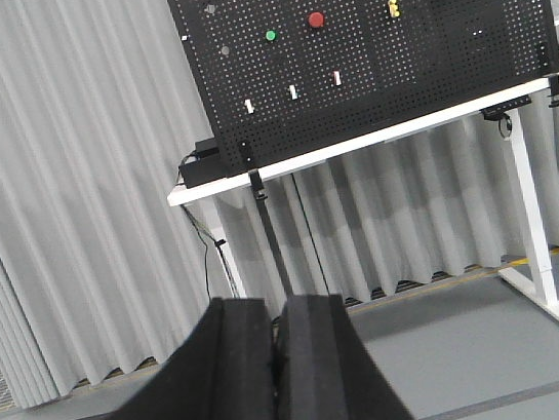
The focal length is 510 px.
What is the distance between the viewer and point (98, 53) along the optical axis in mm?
2025

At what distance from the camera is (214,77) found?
4.506 feet

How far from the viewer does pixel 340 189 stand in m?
2.157

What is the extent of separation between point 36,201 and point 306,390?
2309 millimetres

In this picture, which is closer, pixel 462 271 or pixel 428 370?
pixel 428 370

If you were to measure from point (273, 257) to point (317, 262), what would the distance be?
0.192 m

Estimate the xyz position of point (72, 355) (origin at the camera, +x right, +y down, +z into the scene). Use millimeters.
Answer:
(-936, 658, 2310)

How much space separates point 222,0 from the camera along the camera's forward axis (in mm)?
1330

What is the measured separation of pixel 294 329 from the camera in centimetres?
9.8

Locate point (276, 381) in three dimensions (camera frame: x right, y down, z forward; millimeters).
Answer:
(-1, 30, 90)

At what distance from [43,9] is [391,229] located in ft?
5.501

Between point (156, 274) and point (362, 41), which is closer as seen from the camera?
point (362, 41)

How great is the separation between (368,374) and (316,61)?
1363 mm

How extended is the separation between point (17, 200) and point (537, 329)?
2.036 metres

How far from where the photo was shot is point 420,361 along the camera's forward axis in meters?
1.766

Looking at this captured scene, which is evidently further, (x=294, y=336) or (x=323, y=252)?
(x=323, y=252)

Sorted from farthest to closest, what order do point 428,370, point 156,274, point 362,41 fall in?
1. point 156,274
2. point 428,370
3. point 362,41

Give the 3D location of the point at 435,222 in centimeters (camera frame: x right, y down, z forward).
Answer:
(67.1, 5.3, 219.3)

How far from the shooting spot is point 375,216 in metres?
2.180

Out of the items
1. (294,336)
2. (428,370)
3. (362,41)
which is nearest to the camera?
(294,336)

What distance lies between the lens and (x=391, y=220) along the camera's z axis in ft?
7.278

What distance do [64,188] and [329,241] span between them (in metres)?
1.145

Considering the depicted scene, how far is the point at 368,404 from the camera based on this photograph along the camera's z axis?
0.081 meters
